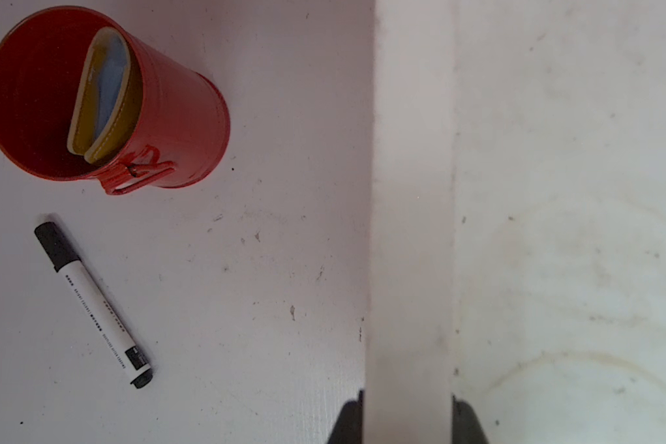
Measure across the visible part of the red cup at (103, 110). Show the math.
Real size ≈ 8.7 cm
Edges: (61, 180), (145, 44)
Size in the image = √((145 − 61)² + (180 − 44)²) = 160 px
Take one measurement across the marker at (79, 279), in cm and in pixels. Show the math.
Real size ≈ 14.9 cm
Edges: (42, 223), (147, 384)
Size in the image = √((147 − 42)² + (384 − 223)²) = 192 px
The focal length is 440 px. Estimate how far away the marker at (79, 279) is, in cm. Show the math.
Distance = focal length × real size / size in the image = 440 × 14.9 / 192 = 34.1 cm
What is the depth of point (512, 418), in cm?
10.3
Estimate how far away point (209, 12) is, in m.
0.363
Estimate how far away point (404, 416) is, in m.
0.067
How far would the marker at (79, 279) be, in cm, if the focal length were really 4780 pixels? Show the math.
Distance = focal length × real size / size in the image = 4780 × 14.9 / 192 = 370.9 cm
